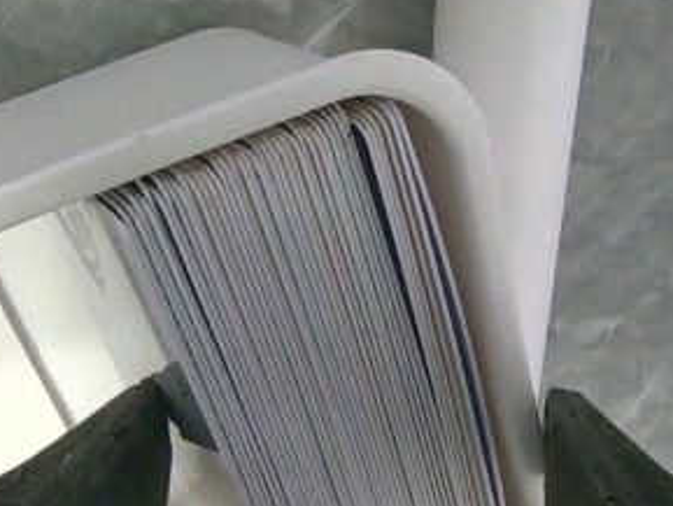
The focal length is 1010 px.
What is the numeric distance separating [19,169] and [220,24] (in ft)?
0.192

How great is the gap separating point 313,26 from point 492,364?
6.9cm

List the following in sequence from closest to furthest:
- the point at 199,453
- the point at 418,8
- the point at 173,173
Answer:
the point at 173,173
the point at 199,453
the point at 418,8

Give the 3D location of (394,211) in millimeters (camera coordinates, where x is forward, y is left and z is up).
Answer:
(128, -8, 5)

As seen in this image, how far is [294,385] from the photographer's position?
0.437ft

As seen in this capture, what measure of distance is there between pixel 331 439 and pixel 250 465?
1.2 centimetres

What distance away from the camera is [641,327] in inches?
9.02

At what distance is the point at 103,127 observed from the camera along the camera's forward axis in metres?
0.125

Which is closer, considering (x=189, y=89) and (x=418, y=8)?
(x=189, y=89)

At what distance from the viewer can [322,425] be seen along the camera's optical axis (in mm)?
137

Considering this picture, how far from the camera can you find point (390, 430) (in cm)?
14.1

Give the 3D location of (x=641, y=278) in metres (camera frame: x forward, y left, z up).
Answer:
(0.223, -0.069, -0.006)

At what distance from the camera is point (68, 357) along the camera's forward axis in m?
0.183

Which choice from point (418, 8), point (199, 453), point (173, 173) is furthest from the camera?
point (418, 8)

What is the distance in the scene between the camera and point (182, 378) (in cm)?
12.9

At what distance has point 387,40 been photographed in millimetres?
180

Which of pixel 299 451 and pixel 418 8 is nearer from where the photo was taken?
pixel 299 451

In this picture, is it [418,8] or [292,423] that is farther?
[418,8]

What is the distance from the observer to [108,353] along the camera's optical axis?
0.183m

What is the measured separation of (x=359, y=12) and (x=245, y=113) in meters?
0.064

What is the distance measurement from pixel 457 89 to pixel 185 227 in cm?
3.7

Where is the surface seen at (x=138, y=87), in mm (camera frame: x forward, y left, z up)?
(141, 27, 23)

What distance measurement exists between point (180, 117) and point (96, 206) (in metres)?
0.014
